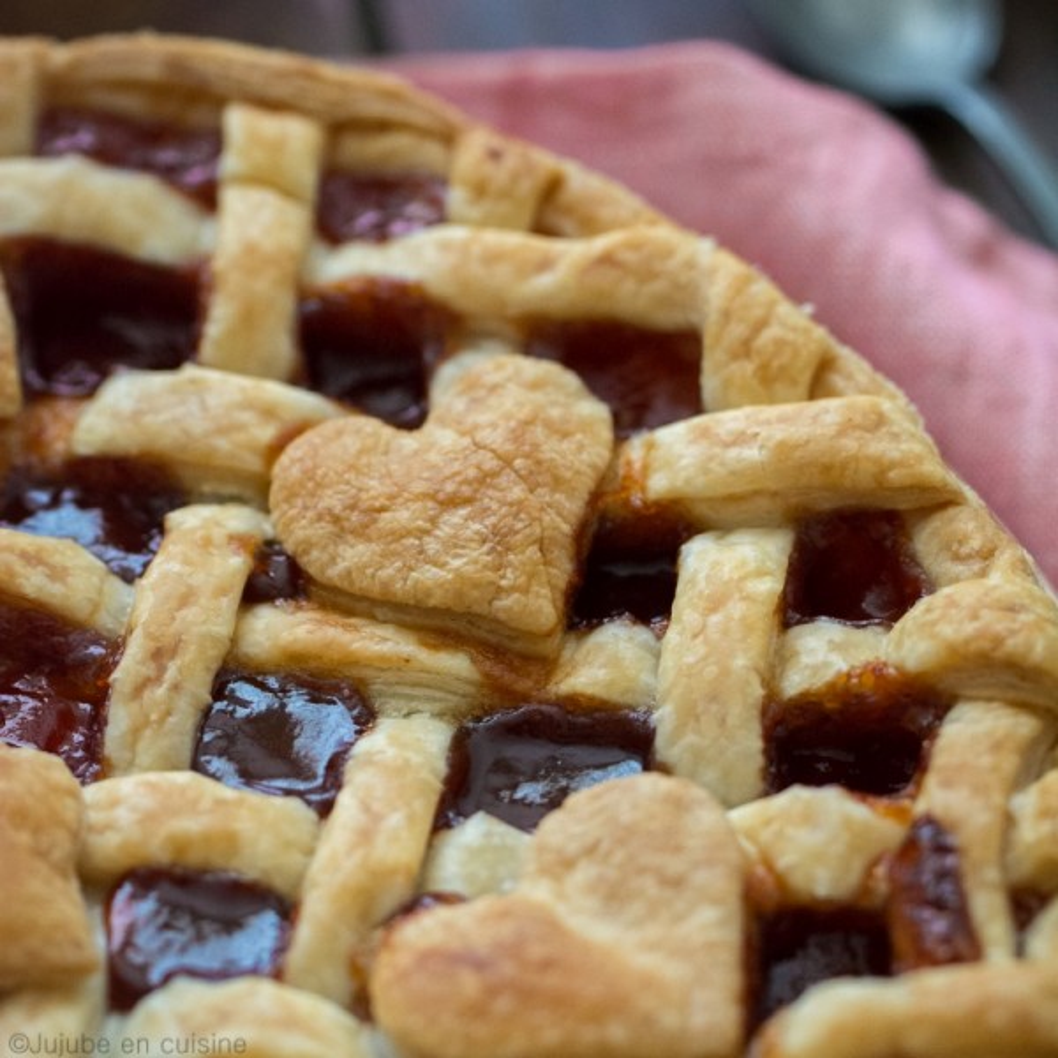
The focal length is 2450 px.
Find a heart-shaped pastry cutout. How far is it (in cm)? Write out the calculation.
Location: (454, 503)
Opposite edges: (288, 549), (609, 457)
Size in the image = √((609 - 288)² + (549 - 457)²) = 334 px
Actual size ≈ 4.9 cm
Depth = focal length × actual size / size in the image = 2450 × 4.9 / 334 = 35.9 cm
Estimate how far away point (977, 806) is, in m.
0.33
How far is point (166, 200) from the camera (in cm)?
40.7
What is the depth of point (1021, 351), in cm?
44.7
